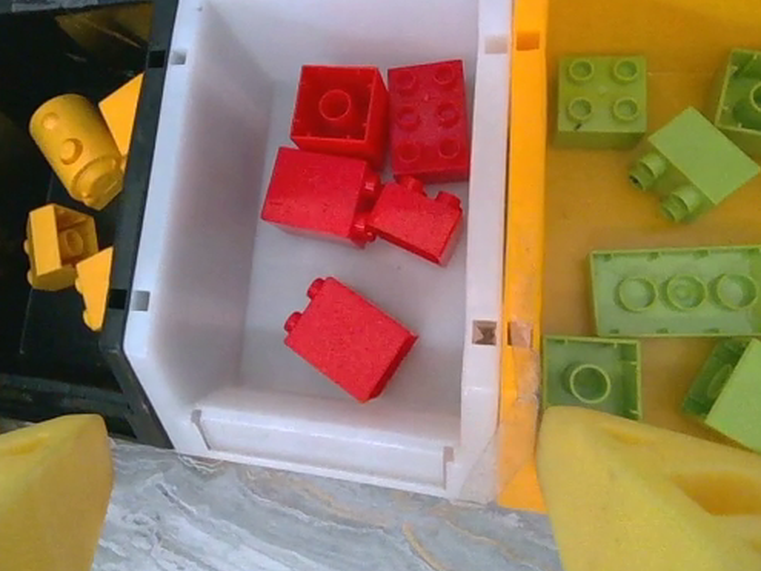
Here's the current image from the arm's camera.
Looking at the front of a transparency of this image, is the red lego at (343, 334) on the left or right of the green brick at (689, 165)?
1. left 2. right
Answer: 1. left
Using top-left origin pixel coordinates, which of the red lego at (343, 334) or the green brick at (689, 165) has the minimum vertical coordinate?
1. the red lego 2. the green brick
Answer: 2. the green brick
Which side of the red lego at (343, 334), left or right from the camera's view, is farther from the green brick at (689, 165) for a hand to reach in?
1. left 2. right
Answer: 1. left
